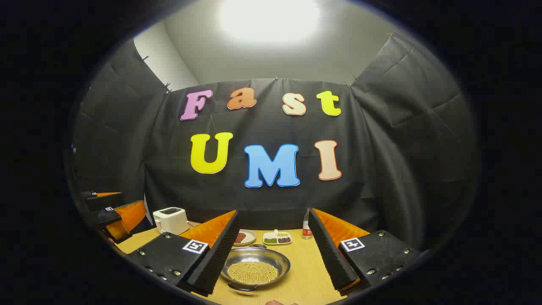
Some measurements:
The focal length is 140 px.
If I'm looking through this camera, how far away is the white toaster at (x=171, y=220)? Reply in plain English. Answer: The camera sees the white toaster at (x=171, y=220) at a depth of 19.3 in.
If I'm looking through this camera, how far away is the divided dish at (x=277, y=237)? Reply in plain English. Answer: The camera sees the divided dish at (x=277, y=237) at a depth of 25.3 in.
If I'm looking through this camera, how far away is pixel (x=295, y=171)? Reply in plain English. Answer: The camera sees pixel (x=295, y=171) at a depth of 34.0 in.
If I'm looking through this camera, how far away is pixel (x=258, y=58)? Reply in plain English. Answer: The camera sees pixel (x=258, y=58) at a depth of 71.6 in.
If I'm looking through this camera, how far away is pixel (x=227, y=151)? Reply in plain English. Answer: The camera sees pixel (x=227, y=151) at a depth of 35.0 in.
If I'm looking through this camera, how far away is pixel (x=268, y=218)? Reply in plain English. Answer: The camera sees pixel (x=268, y=218) at a depth of 31.5 in.
